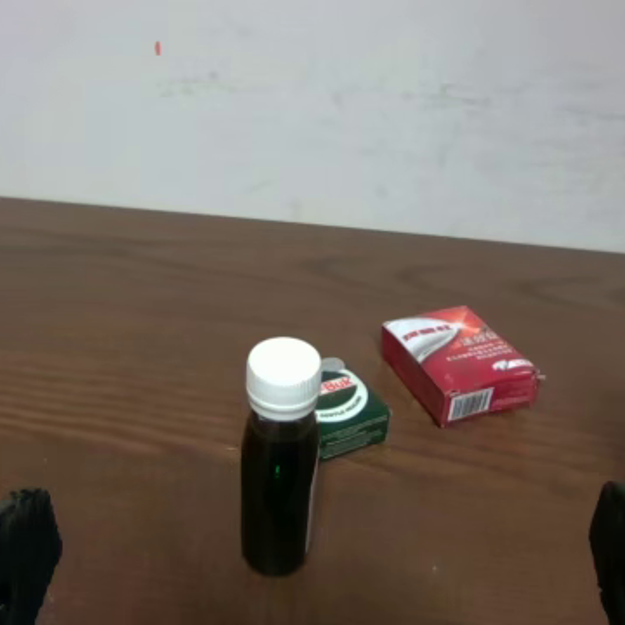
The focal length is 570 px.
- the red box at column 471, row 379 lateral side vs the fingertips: right
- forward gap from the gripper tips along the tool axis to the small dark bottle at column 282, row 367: 11.3 cm
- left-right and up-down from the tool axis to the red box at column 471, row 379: right by 10.0 cm, then down by 11.8 cm
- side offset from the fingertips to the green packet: right by 2.4 cm
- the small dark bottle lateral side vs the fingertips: left
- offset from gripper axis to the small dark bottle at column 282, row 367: left by 1.0 cm, then down by 4.0 cm
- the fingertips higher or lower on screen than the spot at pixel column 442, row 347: lower
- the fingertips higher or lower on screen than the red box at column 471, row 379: lower
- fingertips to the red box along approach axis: 22.5 cm
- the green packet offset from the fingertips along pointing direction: 19.6 cm
